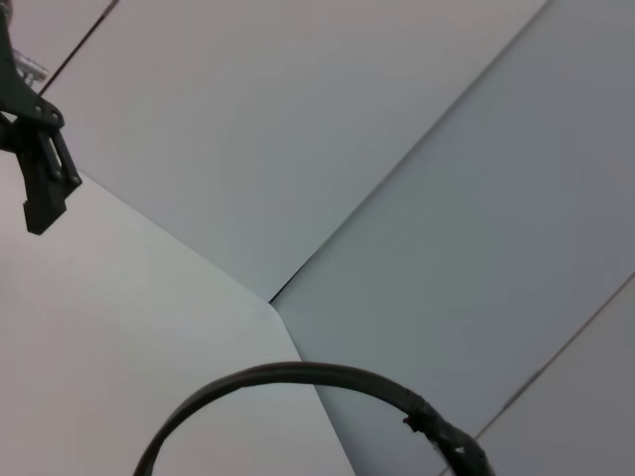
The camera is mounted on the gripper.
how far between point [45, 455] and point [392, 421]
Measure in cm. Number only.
39.5

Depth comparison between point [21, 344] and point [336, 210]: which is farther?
point [336, 210]

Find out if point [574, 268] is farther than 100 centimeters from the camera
No

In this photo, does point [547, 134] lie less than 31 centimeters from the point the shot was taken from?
No

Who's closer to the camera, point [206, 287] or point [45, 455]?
point [45, 455]

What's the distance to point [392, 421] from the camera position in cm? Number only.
63.2

